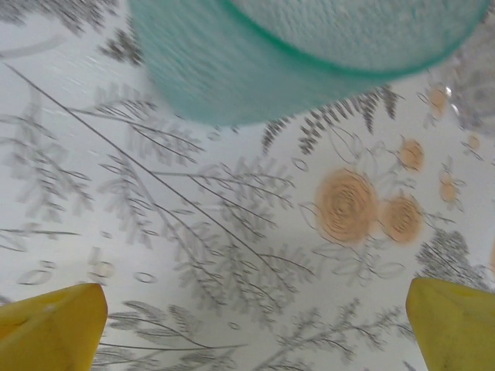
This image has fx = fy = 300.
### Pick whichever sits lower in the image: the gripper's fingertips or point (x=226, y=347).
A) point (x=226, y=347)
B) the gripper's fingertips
A) point (x=226, y=347)

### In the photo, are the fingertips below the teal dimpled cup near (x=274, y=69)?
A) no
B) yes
B) yes

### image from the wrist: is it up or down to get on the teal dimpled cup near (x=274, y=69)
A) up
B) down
A) up

